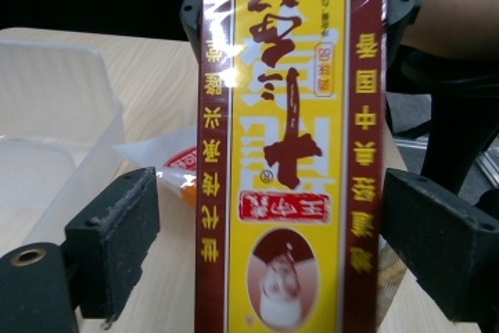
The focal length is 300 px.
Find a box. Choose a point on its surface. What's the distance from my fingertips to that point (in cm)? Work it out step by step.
Where the fingertips would meet: pixel (268, 186), depth: about 11.4 cm
Box: pixel (293, 53), depth: about 8.9 cm
Forward = object depth - fingertip depth = 8.9 - 11.4 = -2.5 cm
Right of the fingertips: about 0.5 cm
Down from the fingertips: about -4.1 cm
Total distance = sqrt(forward^2 + right^2 + down^2) = sqrt((-2.5)^2 + 0.5^2 + (-4.1)^2) = 4.8 cm
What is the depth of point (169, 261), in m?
0.202
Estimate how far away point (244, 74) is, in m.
0.091
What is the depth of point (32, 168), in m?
0.201
